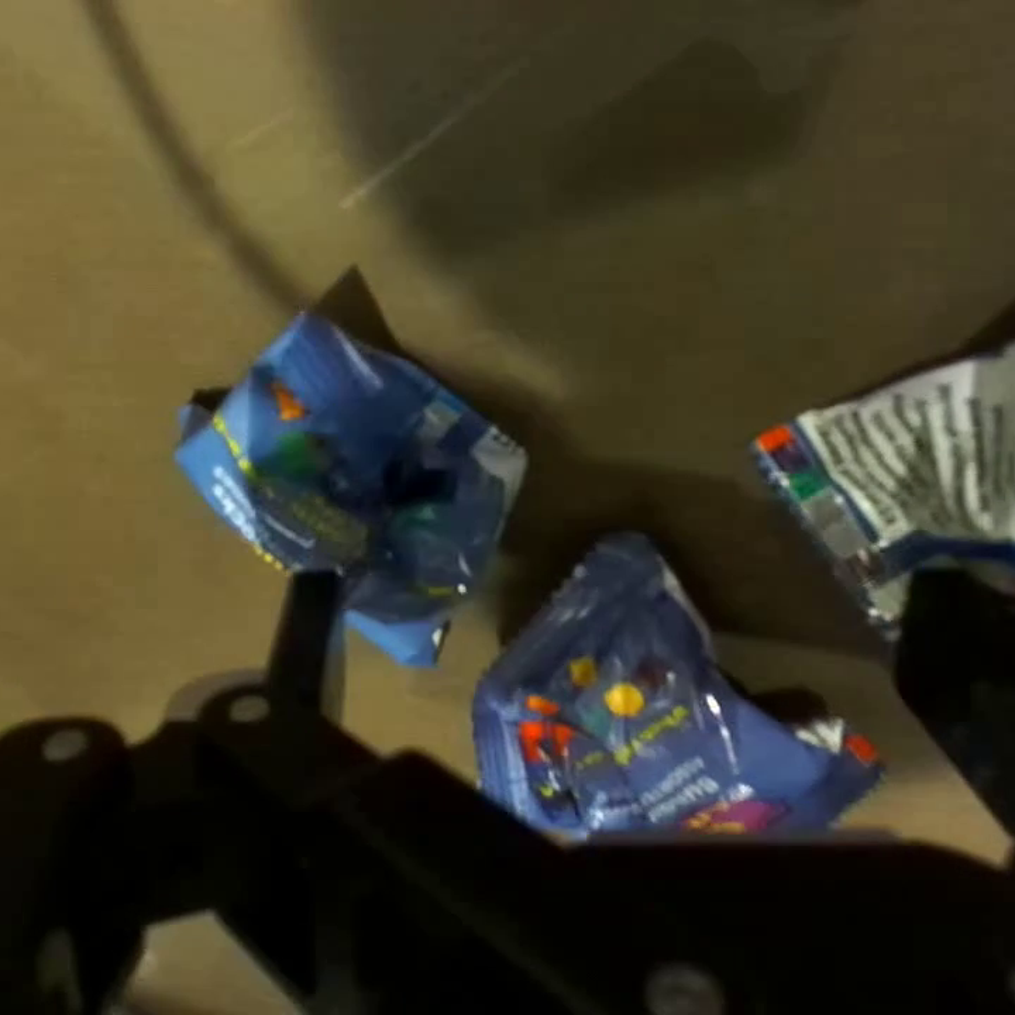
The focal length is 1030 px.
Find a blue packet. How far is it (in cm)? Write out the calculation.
Pixel: (350, 467)
Edges: (239, 383), (483, 572)
Span in the image = √((483 − 239)² + (572 − 383)²) = 309 px
True span ≈ 5.1 cm
Depth = focal length × true span ÷ span in the image = 1030 × 5.1 ÷ 309 = 17.0 cm
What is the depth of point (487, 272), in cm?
16.2
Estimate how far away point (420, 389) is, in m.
0.172
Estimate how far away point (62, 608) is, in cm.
26.6
